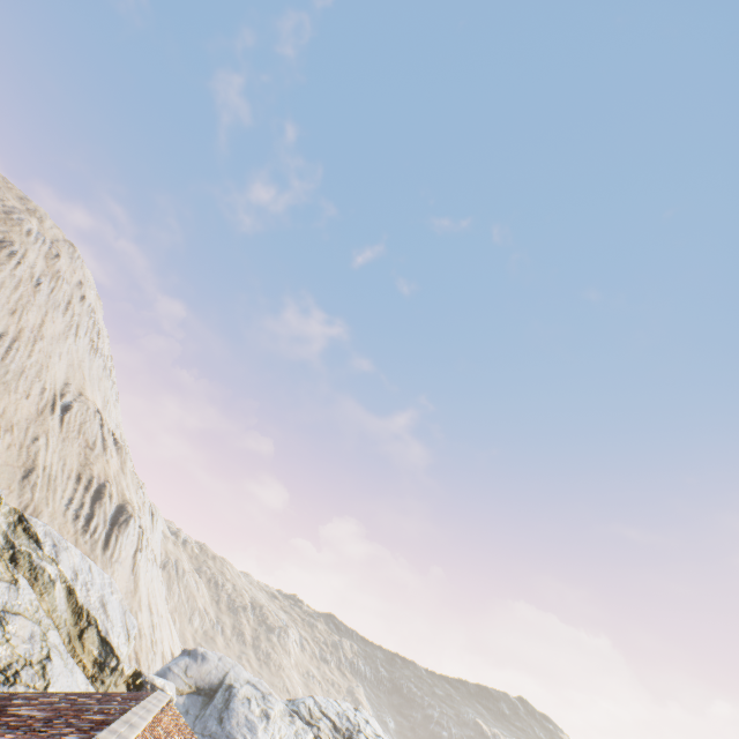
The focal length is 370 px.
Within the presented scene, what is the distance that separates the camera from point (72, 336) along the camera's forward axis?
183ft

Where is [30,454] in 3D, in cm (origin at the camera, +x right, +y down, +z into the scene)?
(-3216, 805, 3506)

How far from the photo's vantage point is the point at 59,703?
862 centimetres

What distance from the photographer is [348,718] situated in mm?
27266

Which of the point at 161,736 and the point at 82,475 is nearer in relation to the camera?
the point at 161,736

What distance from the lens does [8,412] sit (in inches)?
1395

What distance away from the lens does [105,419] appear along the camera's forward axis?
176 feet

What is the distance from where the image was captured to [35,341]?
4500 centimetres

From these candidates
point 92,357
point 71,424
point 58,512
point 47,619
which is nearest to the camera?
point 47,619

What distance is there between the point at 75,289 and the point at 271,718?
69412mm

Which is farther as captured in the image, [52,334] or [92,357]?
[92,357]

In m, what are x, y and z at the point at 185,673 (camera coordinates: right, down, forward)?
(-10.21, 16.87, 20.48)

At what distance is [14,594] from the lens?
1281 centimetres

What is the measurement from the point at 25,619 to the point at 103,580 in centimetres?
542

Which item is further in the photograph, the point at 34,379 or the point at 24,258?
the point at 24,258

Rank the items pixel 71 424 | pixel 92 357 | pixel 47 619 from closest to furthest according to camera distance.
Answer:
pixel 47 619
pixel 71 424
pixel 92 357

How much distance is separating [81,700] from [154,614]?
37707 millimetres

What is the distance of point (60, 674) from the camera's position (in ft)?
40.3

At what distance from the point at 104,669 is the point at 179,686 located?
6.69m

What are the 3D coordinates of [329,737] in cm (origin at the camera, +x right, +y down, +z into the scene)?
(-257, 2373, 2384)

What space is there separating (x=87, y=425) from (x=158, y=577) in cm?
2324

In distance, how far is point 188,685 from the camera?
20.1m

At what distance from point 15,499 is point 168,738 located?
33.8m
